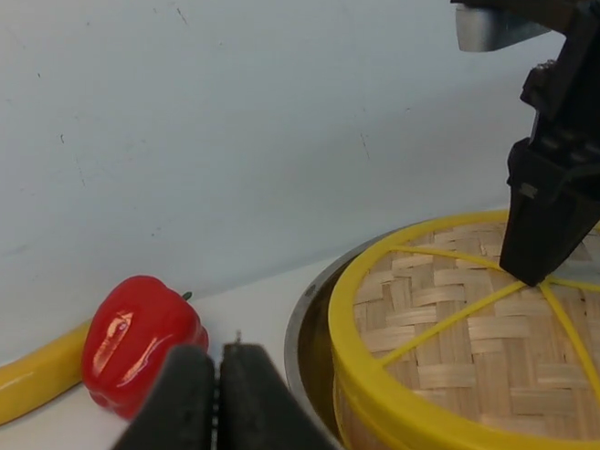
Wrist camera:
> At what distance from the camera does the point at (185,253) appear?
623mm
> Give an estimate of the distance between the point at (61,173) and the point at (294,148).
175mm
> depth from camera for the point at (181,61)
552mm
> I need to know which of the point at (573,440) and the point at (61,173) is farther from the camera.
The point at (61,173)
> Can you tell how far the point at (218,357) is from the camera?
544mm
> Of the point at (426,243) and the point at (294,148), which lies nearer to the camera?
The point at (426,243)
